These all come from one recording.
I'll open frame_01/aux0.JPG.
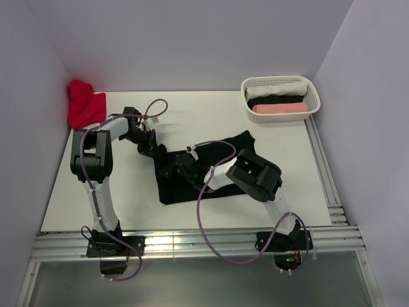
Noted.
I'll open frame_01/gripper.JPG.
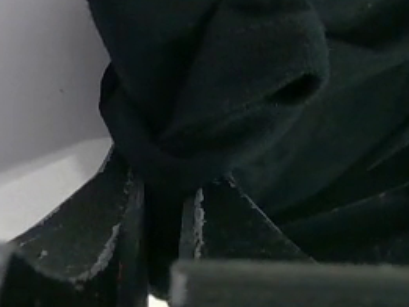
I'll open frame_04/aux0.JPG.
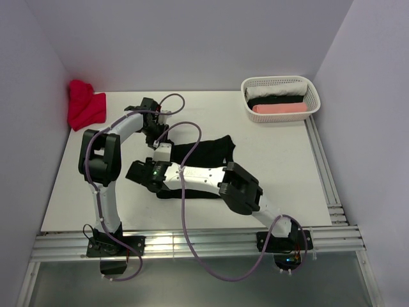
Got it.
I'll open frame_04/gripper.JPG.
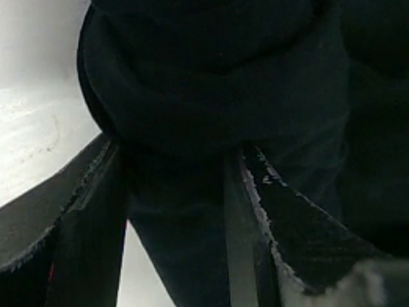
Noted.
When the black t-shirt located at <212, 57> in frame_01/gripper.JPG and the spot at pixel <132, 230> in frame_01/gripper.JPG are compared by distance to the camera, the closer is the spot at pixel <132, 230> in frame_01/gripper.JPG.
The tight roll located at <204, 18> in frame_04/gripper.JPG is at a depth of 12.6cm.
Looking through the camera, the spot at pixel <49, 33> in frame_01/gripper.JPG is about 12.0cm away.
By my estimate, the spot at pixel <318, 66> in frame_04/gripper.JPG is 14.3cm from the camera.
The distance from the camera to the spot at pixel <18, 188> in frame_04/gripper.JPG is 17.4cm.
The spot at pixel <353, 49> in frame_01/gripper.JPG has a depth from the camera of 16.4cm.
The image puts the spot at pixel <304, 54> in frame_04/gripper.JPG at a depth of 13.8cm.
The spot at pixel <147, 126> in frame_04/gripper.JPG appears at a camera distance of 13.7cm.
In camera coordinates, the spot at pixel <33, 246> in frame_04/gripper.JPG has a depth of 7.7cm.
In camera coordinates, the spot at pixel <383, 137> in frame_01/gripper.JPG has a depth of 20.1cm.
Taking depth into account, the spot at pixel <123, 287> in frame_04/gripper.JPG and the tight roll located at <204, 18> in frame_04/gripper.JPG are 12.2cm apart.
